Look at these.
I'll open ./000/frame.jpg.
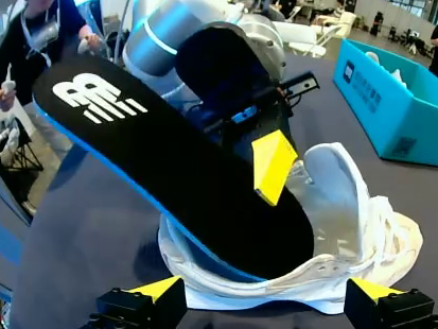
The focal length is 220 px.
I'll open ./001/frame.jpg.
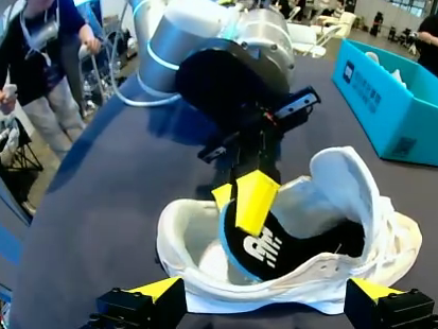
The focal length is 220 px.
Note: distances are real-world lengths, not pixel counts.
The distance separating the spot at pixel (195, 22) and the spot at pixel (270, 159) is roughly 21 cm.
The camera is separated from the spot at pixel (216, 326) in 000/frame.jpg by 18 cm.
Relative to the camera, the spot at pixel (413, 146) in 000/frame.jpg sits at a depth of 30 cm.
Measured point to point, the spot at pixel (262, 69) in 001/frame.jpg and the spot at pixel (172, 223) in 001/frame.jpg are 15 cm apart.
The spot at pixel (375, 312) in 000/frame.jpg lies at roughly 6 cm from the camera.
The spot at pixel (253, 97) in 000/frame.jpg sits 18 cm from the camera.
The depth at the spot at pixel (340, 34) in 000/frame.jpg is 195 cm.
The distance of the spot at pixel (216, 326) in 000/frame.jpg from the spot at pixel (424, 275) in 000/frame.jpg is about 28 cm.
